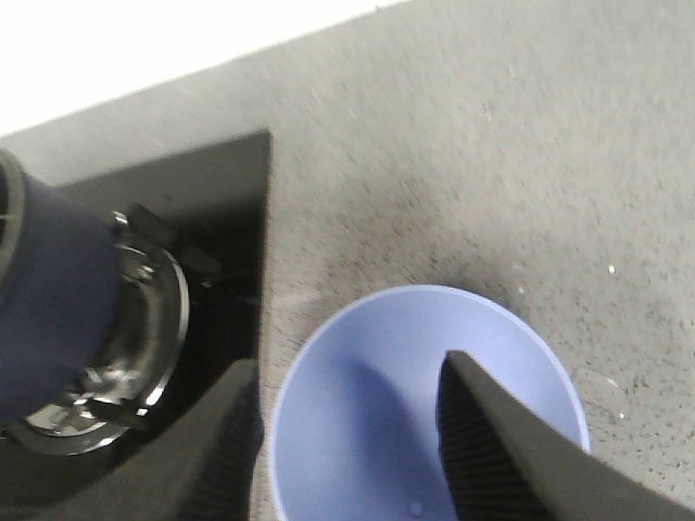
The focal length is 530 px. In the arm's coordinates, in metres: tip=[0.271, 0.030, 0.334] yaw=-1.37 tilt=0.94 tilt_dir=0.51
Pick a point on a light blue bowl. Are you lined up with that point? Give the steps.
Light blue bowl: at (391, 402)
Spot straight below the gripper: (508, 483)
Gap right in the image ≈ -0.057 m
Gap up in the image ≈ 0.046 m
Image right, in the arm's axes = (cos(yaw), sin(yaw)) = (cos(-1.37), sin(-1.37)) = (0.199, -0.980)
Image up, in the arm's axes = (-sin(yaw), cos(yaw)) = (0.980, 0.199)
Move = gap right * image right + gap up * image up = -0.057 * (0.199, -0.980) + 0.046 * (0.980, 0.199) = (0.034, 0.065) m
Target = tip + move = (0.271, 0.030) + (0.034, 0.065) = (0.305, 0.095) m
Distance to move = sqrt(0.034^2 + 0.065^2) = 0.073 m
Lined up (within 0.02 m)? 0.073 >= 0.02, so no
